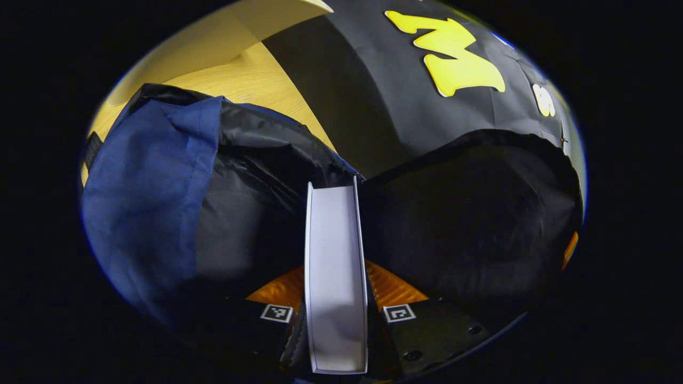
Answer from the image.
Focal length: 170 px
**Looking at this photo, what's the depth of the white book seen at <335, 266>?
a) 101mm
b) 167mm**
a

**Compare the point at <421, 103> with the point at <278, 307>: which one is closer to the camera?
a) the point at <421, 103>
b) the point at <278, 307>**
b

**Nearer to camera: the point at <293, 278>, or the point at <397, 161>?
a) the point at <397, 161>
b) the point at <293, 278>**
b

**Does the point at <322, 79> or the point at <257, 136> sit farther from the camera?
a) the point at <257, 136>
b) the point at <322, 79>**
b

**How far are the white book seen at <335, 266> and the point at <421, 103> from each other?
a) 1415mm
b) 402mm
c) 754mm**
b

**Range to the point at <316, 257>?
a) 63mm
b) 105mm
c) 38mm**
b

